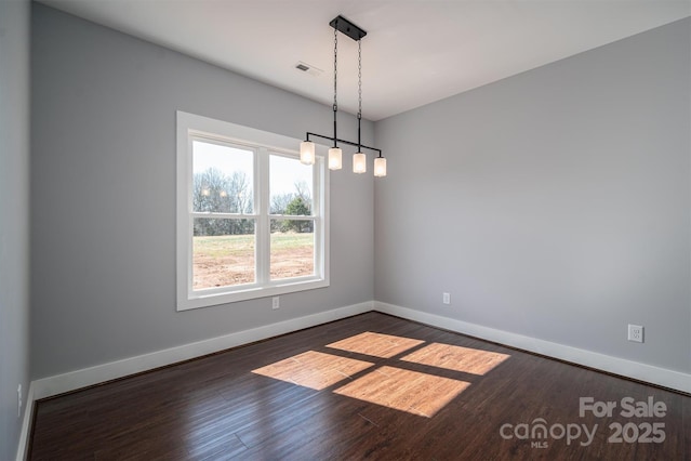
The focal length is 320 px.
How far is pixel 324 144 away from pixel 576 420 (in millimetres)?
3723

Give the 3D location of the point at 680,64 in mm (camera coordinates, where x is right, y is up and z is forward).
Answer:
(2653, 1314, 2544)

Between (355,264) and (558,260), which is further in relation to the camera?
(355,264)

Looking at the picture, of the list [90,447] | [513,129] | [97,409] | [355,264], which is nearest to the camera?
[90,447]

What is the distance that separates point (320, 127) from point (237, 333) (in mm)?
2718

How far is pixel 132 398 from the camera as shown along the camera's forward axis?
2402mm

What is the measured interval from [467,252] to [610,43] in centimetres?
234

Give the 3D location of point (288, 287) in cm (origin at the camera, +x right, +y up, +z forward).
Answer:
(-70, -69, 390)

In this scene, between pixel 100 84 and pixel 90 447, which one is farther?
pixel 100 84

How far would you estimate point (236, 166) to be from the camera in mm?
3549

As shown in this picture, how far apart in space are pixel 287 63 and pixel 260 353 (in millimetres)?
2938

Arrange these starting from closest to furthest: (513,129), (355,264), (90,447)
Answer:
(90,447) < (513,129) < (355,264)

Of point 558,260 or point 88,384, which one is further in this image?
point 558,260

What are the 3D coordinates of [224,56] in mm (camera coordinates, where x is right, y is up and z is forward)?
(-1175, 1683, 3109)

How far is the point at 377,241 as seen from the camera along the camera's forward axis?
4915mm

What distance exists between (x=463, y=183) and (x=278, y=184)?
2262 mm

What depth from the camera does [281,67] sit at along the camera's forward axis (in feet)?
10.8

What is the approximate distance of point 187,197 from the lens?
3128mm

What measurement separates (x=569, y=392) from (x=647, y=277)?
3.85 feet

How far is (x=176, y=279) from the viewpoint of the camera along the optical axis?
3.03m

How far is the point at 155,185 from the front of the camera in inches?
115

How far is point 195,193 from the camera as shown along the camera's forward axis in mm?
3242

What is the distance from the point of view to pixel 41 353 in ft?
7.82
